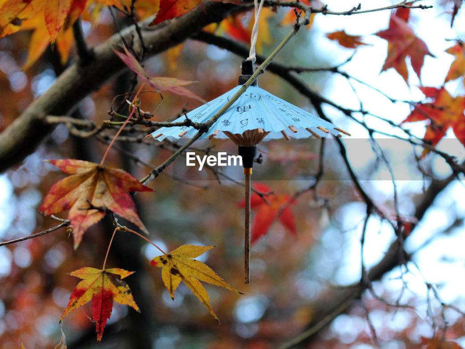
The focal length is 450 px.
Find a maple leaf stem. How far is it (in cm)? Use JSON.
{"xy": [123, 125], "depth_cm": 22.2}
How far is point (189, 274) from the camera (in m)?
0.262
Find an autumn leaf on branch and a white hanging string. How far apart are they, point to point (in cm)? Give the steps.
Autumn leaf on branch: at (91, 194), depth ≈ 22.4 cm
White hanging string: at (255, 26), depth ≈ 25.9 cm
Difference across the image ≈ 12.5 cm
Depth difference = 25.9 − 22.4 = 3.5 cm
Distance = √(difference across the image² + depth difference²) = √(12.5² + 3.5²) = 13.0 cm
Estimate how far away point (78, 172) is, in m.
0.233
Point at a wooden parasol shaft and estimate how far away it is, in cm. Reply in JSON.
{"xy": [247, 225], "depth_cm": 25.0}
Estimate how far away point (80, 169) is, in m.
0.233
